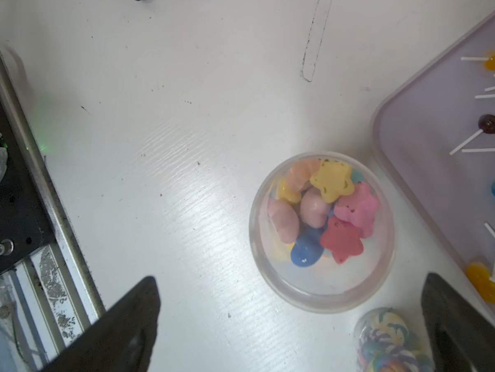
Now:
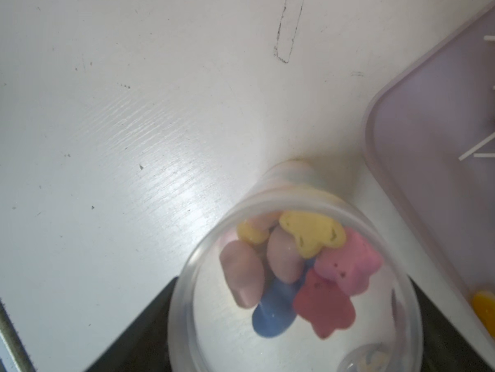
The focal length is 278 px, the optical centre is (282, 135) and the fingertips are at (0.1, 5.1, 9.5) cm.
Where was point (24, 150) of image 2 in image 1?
[111, 152]
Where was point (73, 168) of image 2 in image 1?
[147, 165]
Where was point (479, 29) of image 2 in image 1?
[461, 51]
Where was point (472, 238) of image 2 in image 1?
[464, 218]
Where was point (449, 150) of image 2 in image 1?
[442, 147]
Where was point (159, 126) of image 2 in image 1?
[212, 132]
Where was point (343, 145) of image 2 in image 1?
[355, 143]
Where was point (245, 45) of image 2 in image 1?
[278, 69]
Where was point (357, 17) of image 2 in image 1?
[365, 45]
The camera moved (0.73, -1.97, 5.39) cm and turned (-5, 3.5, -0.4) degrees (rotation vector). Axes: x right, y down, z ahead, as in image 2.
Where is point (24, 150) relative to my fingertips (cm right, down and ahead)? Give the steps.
Same point in image 1: (111, 152)
Lens distortion: small
Corrected for the turn = (111, 152) rotated by (5, -3.5, 0.4) degrees = (87, 127)
Shift in x = 87 − 24 = 63 px
Pixels from centre = 87 − 282 = -195 px
Depth = (focal length × move right − pixels from centre × move ahead) ÷ shift = (278 × 0.73 − (-195) × 5.39) ÷ 63 = (202.94 − (-1051.05)) ÷ 63 = 1253.99 ÷ 63 = 19.9 cm
Right of the camera ≈ -18.7 cm
Down from the camera ≈ 1.0 cm
From the fingertips = (right, down, depth) − fingertips = (-18.7, 1.0, 19.9) − (0.1, 5.1, 9.5) = (-18.8, -4.1, 10.4) cm
Between the fingers? no
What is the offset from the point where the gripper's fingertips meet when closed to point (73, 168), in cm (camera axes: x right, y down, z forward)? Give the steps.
Same point in image 1: (147, 165)
Lens distortion: small
Corrected for the turn = (147, 165) rotated by (5, -3.5, 0.4) degrees = (126, 140)
Shift in x = 126 − 73 = 53 px
Pixels from centre = 126 − 282 = -156 px
Depth = (focal length × move right − pixels from centre × move ahead) ÷ shift = (278 × 0.73 − (-156) × 5.39) ÷ 53 = (202.94 − (-840.84)) ÷ 53 = 1043.78 ÷ 53 = 19.7 cm
Right of the camera ≈ -15.0 cm
Down from the camera ≈ 2.2 cm
From the fingertips = (right, down, depth) − fingertips = (-15.0, 2.2, 19.7) − (0.1, 5.1, 9.5) = (-15.1, -2.9, 10.2) cm
Between the fingers? no
